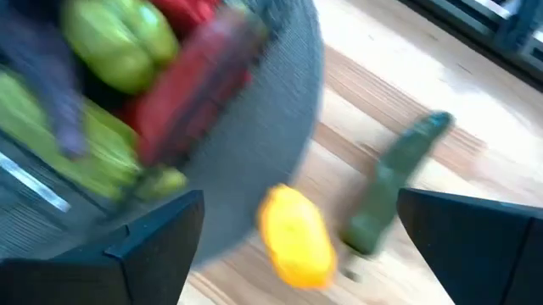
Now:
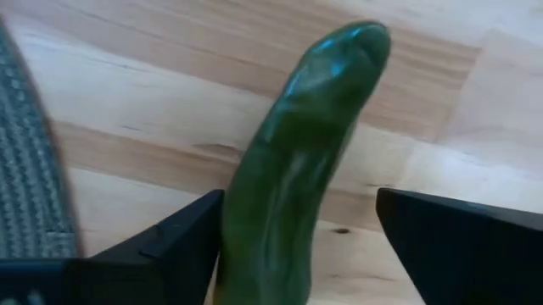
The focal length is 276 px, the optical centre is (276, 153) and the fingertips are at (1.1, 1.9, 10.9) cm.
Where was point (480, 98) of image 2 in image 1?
[485, 164]
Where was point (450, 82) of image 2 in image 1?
[471, 152]
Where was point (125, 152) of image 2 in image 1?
[331, 138]
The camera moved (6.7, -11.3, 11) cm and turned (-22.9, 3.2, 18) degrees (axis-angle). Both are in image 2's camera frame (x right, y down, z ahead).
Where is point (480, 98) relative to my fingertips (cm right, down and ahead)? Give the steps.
In image 1: (485, 164)
Lens distortion: small
Without the rotation = (485, 164) rotated by (22.9, -3.2, -18) degrees = (459, -18)
Parallax in y = -18 - 98 = -116 px
Pixels from centre = -18 - 153 = -171 px
Depth = (focal length × move down - pixels from centre × move ahead) / parallax = (276 × (-11.3) - (-171) × 11) / (-116) = (-3118.8 - (-1881)) / (-116) = -1237.8 / (-116) = 10.7 cm
Right of the camera = (x - centre x) × depth / focal length = (480 - 276) × 10.7 / 276 = 7.9 cm
Down from the camera = (y - centre y) × depth / focal length = (98 - 153) × 10.7 / 276 = -2.1 cm
From the fingertips = (right, down, depth) - fingertips = (7.9, -2.1, 10.7) - (1.1, 1.9, 10.9) = (6.8, -4.0, -0.2) cm
Between the fingers? no
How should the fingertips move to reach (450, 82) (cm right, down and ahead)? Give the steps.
In image 1: (471, 152)
Lens distortion: small
Without the rotation = (471, 152) rotated by (22.9, -3.2, -18) degrees = (444, -27)
Parallax in y = -27 - 82 = -109 px
Pixels from centre = -27 - 153 = -180 px
Depth = (focal length × move down - pixels from centre × move ahead) / parallax = (276 × (-11.3) - (-180) × 11) / (-109) = (-3118.8 - (-1980)) / (-109) = -1138.8 / (-109) = 10.4 cm
Right of the camera = (x - centre x) × depth / focal length = (450 - 276) × 10.4 / 276 = 6.6 cm
Down from the camera = (y - centre y) × depth / focal length = (82 - 153) × 10.4 / 276 = -2.7 cm
From the fingertips = (right, down, depth) - fingertips = (6.6, -2.7, 10.4) - (1.1, 1.9, 10.9) = (5.5, -4.6, -0.5) cm
Between the fingers? no
